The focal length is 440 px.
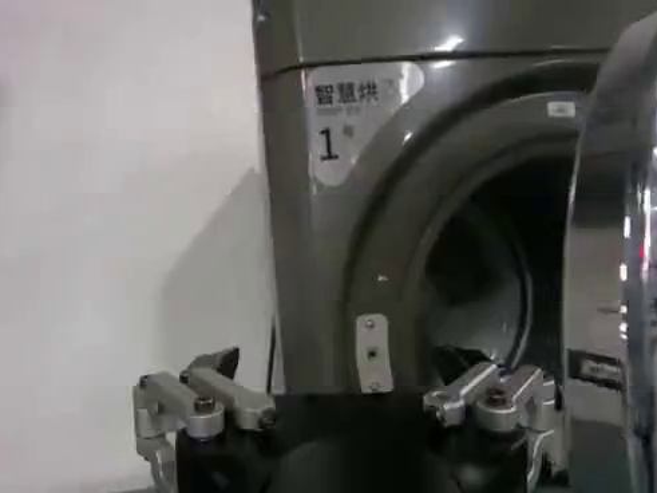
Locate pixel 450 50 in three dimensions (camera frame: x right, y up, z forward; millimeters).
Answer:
(128, 207, 468)

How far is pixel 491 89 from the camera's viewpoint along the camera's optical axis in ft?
1.560

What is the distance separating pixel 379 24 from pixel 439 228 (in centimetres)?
22.2

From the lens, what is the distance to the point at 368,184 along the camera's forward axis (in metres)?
0.456

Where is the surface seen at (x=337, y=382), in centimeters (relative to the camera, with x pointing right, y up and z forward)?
(0.9, -14.1, 45.8)

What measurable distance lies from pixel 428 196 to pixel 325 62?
0.576 feet

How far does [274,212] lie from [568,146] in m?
0.342

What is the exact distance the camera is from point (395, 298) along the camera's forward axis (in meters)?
0.472

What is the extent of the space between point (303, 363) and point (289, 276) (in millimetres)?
93

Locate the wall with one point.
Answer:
[64, 201]

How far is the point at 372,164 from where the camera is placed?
45.5cm

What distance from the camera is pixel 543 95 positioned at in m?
0.497

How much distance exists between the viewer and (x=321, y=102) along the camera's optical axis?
0.452 metres

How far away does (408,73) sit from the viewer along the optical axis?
45.9cm

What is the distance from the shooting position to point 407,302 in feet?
1.558
